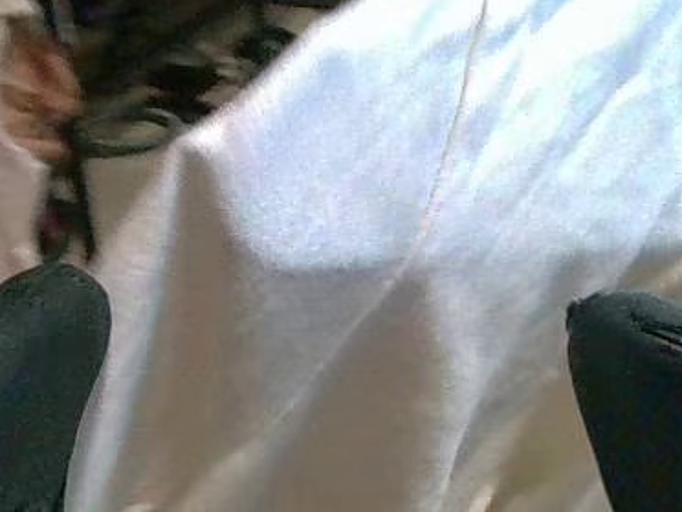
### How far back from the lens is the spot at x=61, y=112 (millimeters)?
780mm

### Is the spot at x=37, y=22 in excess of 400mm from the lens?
Yes

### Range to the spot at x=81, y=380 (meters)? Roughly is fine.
0.09m

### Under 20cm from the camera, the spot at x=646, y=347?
Yes

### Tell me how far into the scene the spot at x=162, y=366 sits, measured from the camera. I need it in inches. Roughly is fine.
5in

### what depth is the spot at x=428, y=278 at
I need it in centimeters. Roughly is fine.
14cm

